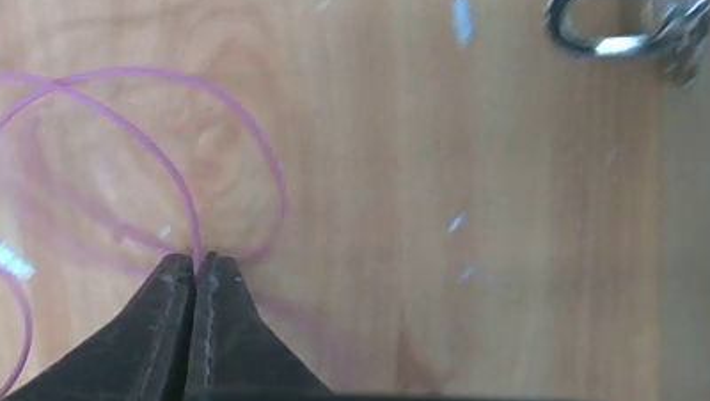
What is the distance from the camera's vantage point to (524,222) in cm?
15.2

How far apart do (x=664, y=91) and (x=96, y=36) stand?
10.1cm

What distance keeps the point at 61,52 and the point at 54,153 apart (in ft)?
0.065

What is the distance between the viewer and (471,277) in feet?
0.508

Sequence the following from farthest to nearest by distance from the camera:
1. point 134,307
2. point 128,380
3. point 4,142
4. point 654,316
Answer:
point 654,316 → point 4,142 → point 134,307 → point 128,380

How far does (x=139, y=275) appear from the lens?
150 millimetres

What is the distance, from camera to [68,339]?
15.4 centimetres

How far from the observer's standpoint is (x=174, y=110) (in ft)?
0.459

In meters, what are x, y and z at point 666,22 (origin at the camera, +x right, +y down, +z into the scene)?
(0.051, -0.030, 0.137)

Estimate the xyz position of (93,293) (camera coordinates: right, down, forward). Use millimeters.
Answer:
(-54, 19, 151)

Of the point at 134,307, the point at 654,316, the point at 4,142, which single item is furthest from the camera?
the point at 654,316

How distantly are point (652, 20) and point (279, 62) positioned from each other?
2.51 inches

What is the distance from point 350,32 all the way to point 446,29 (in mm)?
17

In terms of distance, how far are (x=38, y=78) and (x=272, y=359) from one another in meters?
0.079

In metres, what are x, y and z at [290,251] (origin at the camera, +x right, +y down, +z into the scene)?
(-0.013, 0.010, 0.151)

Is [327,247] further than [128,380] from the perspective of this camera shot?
Yes

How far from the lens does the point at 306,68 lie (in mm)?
139

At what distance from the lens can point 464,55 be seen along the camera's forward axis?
14.0 cm

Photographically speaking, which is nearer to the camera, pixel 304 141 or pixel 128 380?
pixel 128 380

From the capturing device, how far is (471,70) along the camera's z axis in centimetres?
14.1

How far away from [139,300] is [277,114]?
0.046m

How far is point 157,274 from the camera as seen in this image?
0.129 metres

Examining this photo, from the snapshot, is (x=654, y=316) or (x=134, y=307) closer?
(x=134, y=307)
